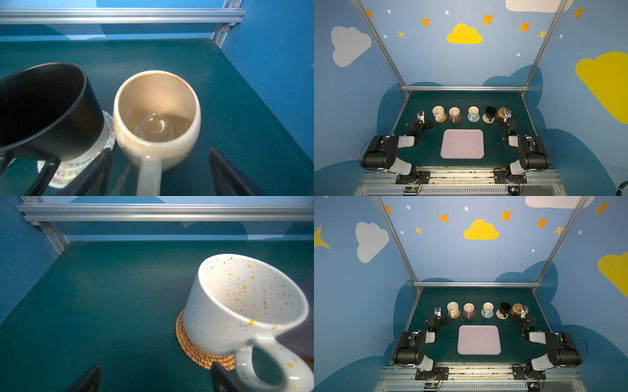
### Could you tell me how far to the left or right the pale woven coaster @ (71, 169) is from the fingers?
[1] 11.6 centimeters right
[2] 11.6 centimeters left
2

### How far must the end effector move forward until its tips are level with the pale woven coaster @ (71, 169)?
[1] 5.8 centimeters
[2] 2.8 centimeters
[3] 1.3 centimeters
2

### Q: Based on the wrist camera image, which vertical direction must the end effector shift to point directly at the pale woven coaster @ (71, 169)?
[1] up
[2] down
2

